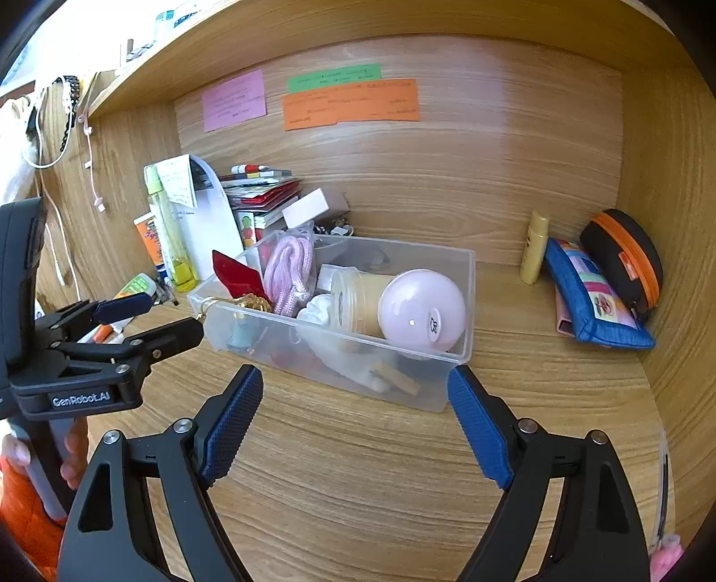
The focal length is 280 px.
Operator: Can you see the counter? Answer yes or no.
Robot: yes
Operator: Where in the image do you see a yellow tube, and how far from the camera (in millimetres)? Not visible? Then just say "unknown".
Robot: <534, 249>, 306 mm
